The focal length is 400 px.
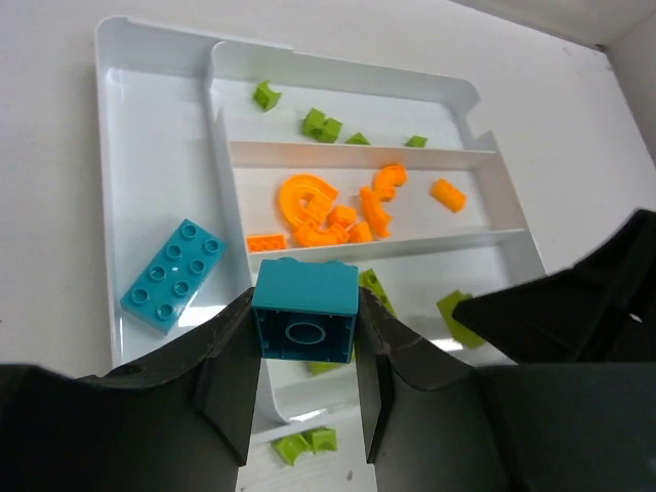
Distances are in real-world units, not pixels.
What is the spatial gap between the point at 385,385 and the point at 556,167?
0.491m

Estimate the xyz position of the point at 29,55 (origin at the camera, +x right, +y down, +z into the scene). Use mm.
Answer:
(-198, -129, 262)

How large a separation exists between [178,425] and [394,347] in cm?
4.6

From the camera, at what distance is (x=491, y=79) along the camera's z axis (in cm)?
47.6

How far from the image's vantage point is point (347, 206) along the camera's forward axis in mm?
323

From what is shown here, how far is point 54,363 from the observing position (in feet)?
0.703

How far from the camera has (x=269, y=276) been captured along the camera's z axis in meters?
0.126

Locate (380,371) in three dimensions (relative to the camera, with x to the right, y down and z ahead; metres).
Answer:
(0.010, 0.023, 0.077)

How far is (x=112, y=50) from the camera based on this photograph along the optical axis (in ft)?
0.881

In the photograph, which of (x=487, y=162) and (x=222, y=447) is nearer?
(x=222, y=447)

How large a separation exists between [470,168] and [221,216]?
10.05 inches

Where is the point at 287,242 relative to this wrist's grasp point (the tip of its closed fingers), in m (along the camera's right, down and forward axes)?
(-0.025, -0.023, 0.138)

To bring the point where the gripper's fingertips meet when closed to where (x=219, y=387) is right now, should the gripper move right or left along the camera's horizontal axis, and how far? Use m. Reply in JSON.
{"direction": "left", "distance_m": 0.017}

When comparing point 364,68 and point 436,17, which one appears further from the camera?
point 436,17

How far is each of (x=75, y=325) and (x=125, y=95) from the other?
0.160 metres

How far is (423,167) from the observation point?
0.369 m

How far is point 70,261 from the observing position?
0.233 meters

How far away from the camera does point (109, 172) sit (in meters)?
0.252

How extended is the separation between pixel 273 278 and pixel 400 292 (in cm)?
20.7

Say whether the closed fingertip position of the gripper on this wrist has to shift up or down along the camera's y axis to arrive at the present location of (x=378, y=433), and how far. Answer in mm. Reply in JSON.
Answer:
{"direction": "down", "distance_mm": 21}

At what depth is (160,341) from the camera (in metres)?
0.238

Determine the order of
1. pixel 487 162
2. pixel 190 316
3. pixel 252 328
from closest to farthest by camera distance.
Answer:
pixel 252 328
pixel 190 316
pixel 487 162

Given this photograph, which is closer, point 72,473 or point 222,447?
point 72,473

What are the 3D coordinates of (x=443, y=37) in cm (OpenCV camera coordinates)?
(13.2, -25.0, 46.3)

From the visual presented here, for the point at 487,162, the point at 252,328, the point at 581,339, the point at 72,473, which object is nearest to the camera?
the point at 72,473

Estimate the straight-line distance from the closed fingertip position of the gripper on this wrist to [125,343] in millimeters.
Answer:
143

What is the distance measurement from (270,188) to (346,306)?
0.198 meters
